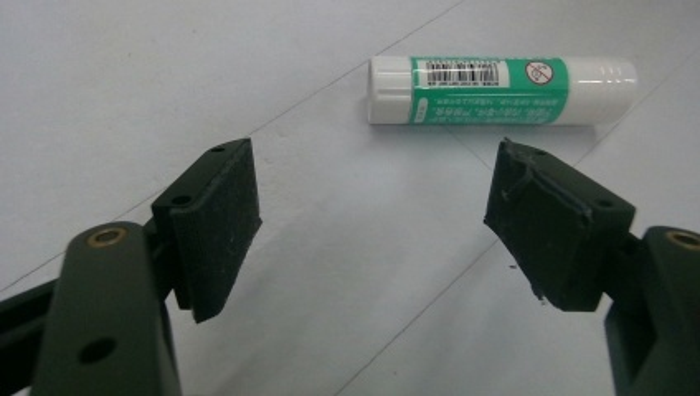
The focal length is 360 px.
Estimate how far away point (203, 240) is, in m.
0.07
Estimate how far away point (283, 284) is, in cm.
12.1
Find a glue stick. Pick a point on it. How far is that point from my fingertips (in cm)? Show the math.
Where the fingertips would meet: at (365, 182), depth ≈ 10.8 cm
Glue stick: at (426, 89), depth ≈ 12.7 cm
Forward = object depth − fingertip depth = 12.7 − 10.8 = 1.9 cm
Right of the fingertips ≈ 2.2 cm
Down from the fingertips ≈ -3.4 cm
Straight-line distance = √(forward² + right² + down²) = √(1.9² + 2.2² + (-3.4)²) = 4.5 cm
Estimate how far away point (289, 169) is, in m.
0.14
